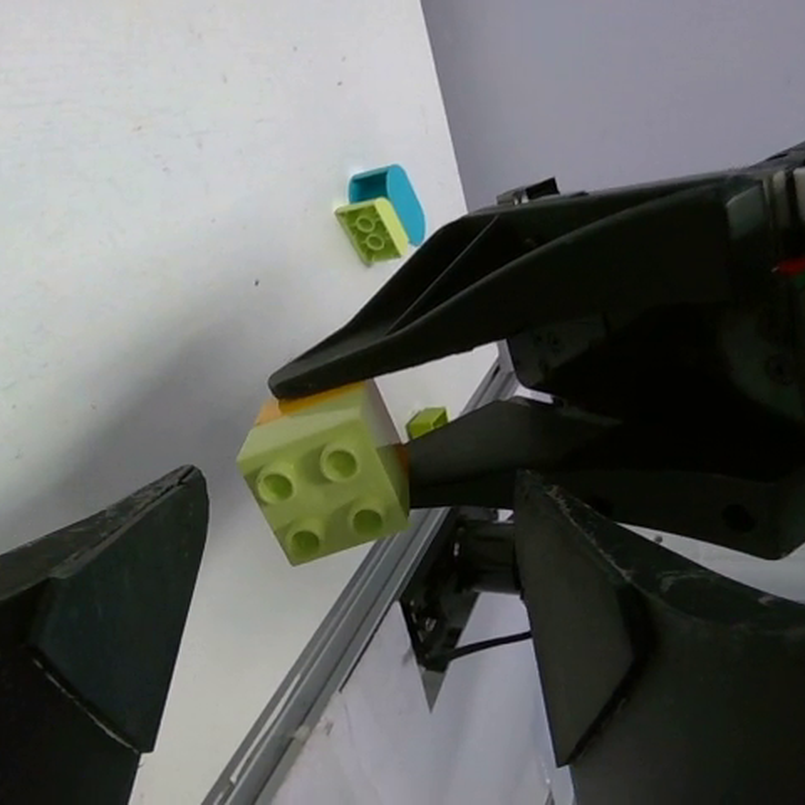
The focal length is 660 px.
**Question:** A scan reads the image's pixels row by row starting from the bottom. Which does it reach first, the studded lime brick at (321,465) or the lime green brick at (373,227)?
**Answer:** The studded lime brick.

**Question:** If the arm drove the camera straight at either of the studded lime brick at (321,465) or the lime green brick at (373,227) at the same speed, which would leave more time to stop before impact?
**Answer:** The lime green brick.

